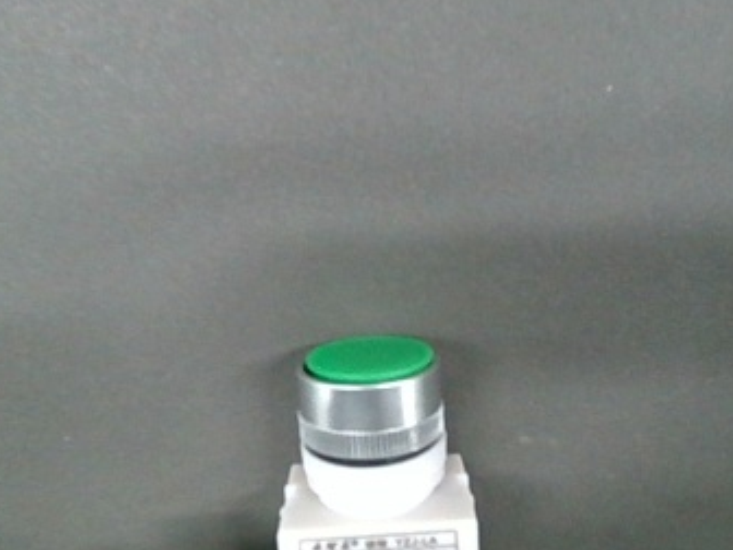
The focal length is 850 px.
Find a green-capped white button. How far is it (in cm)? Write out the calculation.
Pixel: (371, 513)
Endpoints: (279, 517), (475, 503)
Span in pixels = sqrt((475 - 279)^2 + (517 - 503)^2) = 196 px
Real span ≈ 3.7 cm
Depth = focal length * real span / span in pixels = 850 * 3.7 / 196 = 16.0 cm
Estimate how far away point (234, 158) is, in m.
0.163
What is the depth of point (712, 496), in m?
0.185
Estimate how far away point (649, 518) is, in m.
0.185
